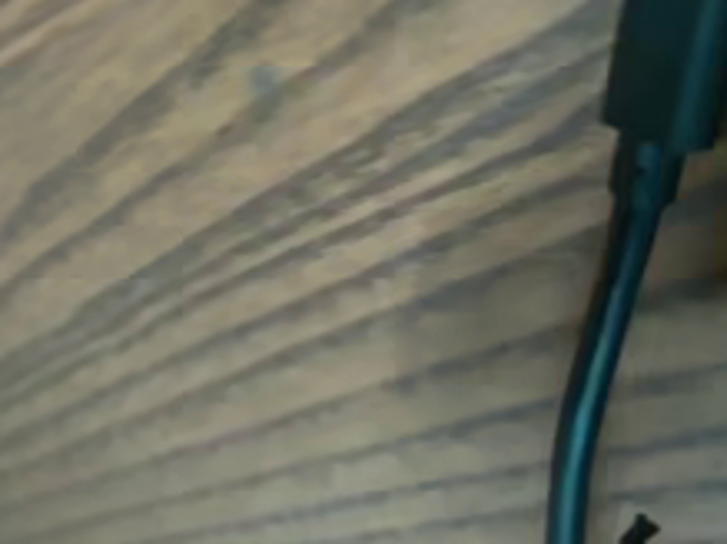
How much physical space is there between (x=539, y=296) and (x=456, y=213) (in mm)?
14

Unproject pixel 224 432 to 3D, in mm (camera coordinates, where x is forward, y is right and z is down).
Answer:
(177, -23, 26)

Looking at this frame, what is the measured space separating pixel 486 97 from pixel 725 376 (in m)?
0.041

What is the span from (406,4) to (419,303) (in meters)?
0.039

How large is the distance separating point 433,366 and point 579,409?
0.089 ft

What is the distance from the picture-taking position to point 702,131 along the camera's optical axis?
0.332 ft

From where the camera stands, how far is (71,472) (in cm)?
21.1

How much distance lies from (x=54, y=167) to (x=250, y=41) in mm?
51

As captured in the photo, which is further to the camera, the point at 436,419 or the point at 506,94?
the point at 436,419

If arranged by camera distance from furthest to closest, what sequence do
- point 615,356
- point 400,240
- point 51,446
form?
point 51,446 > point 400,240 > point 615,356

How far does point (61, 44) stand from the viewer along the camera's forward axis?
162 millimetres

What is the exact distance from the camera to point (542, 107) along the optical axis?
0.391 ft

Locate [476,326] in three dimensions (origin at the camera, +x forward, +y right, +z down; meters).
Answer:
(0.138, 0.014, 0.007)

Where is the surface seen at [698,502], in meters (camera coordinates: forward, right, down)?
(0.129, 0.040, 0.028)

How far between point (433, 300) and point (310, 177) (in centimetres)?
2.3

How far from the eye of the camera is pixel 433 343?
0.469 feet

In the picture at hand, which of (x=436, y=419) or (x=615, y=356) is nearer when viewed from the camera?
(x=615, y=356)

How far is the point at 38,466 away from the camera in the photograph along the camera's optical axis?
8.59 inches

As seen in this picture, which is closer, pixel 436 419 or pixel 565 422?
pixel 565 422

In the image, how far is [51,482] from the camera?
21.7cm

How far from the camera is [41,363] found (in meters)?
0.201

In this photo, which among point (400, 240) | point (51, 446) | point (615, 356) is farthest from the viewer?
point (51, 446)

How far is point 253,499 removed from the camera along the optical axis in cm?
18.0
